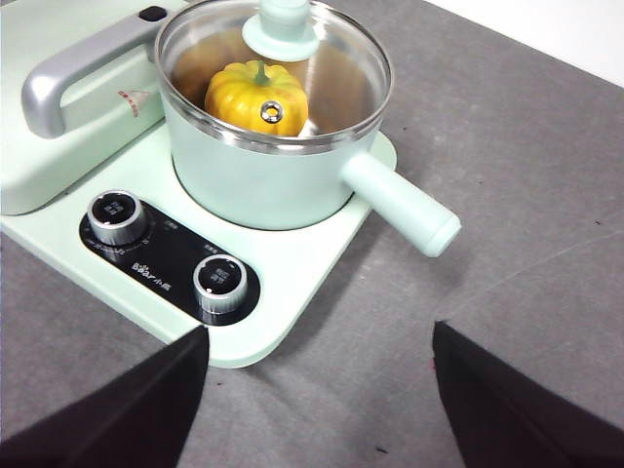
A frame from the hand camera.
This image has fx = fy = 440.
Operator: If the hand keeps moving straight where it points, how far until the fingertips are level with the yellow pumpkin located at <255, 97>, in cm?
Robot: 23.8 centimeters
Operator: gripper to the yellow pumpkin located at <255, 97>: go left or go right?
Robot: left
